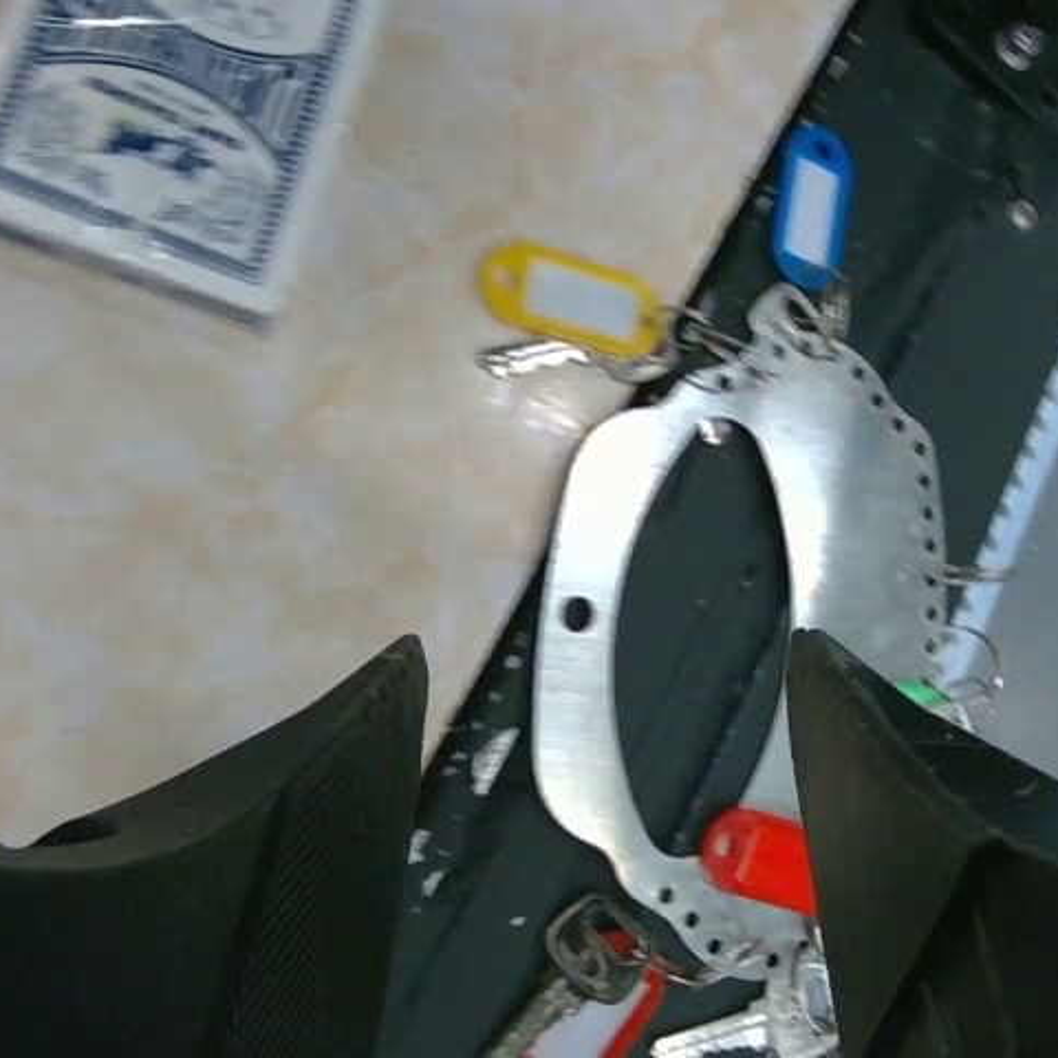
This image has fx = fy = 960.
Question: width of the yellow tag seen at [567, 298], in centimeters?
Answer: 2.2 centimeters

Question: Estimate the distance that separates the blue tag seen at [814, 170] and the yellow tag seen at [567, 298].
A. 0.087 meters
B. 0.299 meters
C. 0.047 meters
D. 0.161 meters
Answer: A

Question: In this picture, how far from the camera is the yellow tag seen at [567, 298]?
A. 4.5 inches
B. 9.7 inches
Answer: B

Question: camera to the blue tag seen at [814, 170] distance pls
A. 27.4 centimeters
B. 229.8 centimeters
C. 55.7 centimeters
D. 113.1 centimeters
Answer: A

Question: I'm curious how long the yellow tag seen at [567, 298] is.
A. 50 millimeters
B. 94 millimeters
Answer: A

